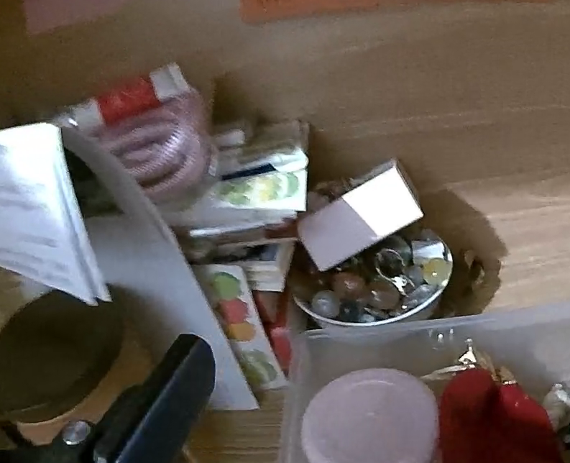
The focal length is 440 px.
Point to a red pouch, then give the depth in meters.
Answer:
[498,438], 0.162 meters

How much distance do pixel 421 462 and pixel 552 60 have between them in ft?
0.87

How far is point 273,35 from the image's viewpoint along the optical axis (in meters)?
0.27

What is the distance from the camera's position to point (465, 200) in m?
0.31

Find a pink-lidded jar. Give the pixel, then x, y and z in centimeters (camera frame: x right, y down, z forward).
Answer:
[372,435], at (3.2, 8.3, 16.3)

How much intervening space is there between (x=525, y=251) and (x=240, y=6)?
11.40 inches

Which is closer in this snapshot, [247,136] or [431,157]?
[247,136]

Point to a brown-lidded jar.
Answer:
(52, 359)

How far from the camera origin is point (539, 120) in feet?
0.89

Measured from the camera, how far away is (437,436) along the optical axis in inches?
6.12

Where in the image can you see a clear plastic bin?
(541, 323)

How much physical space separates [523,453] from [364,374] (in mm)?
82

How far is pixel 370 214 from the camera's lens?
0.817 feet

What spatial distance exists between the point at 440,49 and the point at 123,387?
26.8cm

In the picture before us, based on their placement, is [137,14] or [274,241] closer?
[274,241]

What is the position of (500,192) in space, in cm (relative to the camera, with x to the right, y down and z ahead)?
(16.2, -3.0, 30.5)

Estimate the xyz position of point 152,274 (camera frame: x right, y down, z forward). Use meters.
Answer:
(-0.068, 0.022, 0.217)

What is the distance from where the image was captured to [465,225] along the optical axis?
1.058 ft

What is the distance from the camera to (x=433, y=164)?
301 millimetres

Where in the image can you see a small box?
(361, 216)

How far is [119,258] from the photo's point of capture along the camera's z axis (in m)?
0.21

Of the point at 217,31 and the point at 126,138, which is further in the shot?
the point at 217,31
